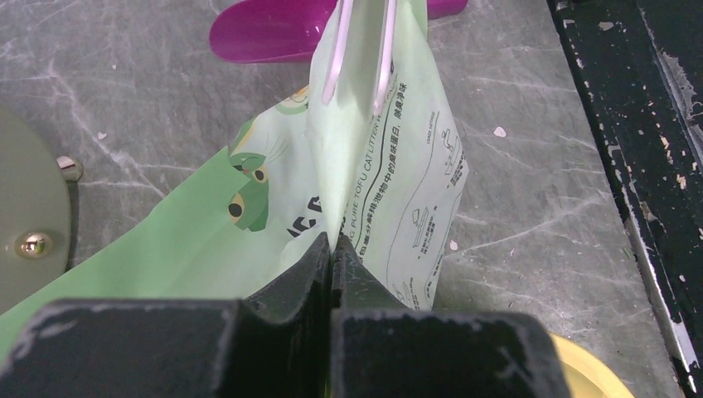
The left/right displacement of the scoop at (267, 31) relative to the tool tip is 69 mm left.
